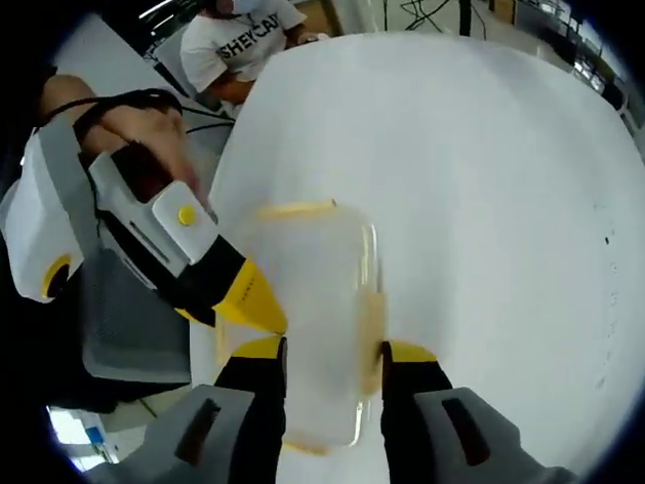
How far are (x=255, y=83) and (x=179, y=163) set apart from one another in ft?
1.353

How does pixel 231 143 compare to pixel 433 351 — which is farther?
pixel 231 143

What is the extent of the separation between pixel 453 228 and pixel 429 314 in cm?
8.2

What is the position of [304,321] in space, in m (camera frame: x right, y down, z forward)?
(-0.018, 0.076, 0.198)

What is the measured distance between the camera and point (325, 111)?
0.261 m

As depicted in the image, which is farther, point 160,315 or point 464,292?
point 160,315

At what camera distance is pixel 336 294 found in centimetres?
19.5

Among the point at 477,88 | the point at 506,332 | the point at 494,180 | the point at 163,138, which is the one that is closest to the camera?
the point at 163,138

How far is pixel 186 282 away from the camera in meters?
0.072

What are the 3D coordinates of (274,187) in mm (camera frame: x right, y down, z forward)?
(-58, -66, 250)

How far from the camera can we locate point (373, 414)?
15.2cm

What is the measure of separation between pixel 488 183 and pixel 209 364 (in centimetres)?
39.0

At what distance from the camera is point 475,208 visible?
173mm

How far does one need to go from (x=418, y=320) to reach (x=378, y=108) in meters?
0.253

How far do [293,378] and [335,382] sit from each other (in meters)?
0.043

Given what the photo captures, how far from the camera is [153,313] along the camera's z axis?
0.766 feet

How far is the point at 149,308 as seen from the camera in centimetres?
23.0

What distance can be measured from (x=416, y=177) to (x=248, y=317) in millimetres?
197

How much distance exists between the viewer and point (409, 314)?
170mm

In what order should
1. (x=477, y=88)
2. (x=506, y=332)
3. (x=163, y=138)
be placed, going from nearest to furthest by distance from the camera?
(x=163, y=138) → (x=506, y=332) → (x=477, y=88)

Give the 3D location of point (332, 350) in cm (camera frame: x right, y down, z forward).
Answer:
(0.9, 9.9, 18.2)

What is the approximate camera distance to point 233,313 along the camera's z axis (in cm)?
8.1

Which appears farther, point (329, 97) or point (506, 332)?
point (329, 97)
